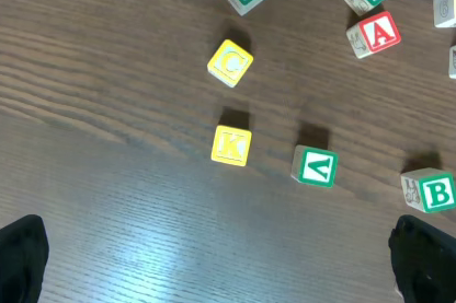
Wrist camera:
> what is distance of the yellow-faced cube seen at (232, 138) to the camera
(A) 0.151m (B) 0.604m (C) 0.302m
C
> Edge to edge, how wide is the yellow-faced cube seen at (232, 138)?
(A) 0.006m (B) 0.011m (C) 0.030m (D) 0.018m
C
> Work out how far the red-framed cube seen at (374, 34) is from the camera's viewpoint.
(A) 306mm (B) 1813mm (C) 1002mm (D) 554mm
A
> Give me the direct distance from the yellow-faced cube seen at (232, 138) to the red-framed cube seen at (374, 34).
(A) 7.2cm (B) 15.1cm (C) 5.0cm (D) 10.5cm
B
